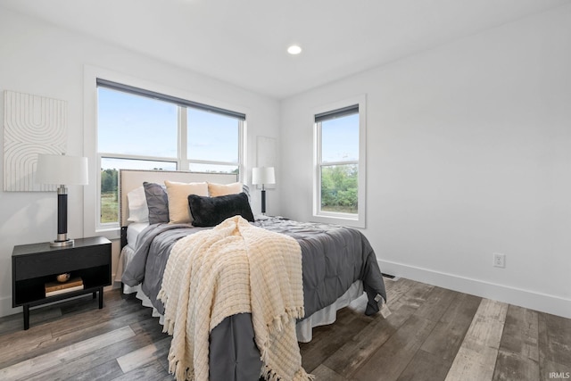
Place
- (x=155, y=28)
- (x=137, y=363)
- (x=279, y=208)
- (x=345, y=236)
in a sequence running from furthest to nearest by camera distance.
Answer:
(x=279, y=208) → (x=155, y=28) → (x=345, y=236) → (x=137, y=363)

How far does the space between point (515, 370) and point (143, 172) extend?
346cm

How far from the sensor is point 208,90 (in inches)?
140

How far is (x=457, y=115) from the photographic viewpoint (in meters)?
2.71

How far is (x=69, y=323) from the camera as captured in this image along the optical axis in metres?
2.05

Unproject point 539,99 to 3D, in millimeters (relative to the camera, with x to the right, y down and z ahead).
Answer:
(2214, -794, 2291)

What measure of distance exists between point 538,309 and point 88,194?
4292 millimetres

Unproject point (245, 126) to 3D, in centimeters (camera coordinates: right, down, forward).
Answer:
(-61, -99, 405)

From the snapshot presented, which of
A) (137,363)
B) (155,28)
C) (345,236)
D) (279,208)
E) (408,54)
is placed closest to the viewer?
(137,363)

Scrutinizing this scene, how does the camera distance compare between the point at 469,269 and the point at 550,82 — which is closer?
the point at 550,82

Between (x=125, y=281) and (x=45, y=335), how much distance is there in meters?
0.59

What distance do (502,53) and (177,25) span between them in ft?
10.0

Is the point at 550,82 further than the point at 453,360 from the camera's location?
Yes

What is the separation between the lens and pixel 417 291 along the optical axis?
2.70m

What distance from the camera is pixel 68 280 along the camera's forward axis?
2.26 metres

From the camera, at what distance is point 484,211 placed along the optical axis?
8.46 ft

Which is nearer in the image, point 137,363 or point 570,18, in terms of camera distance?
point 137,363

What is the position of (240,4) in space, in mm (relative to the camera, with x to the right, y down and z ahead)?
(-375, -1544, 2186)

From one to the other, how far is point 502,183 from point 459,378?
1847 mm

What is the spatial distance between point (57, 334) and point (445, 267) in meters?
3.50

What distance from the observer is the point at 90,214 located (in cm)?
263

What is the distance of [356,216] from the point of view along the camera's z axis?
11.9 feet

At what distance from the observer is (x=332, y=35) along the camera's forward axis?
8.57ft
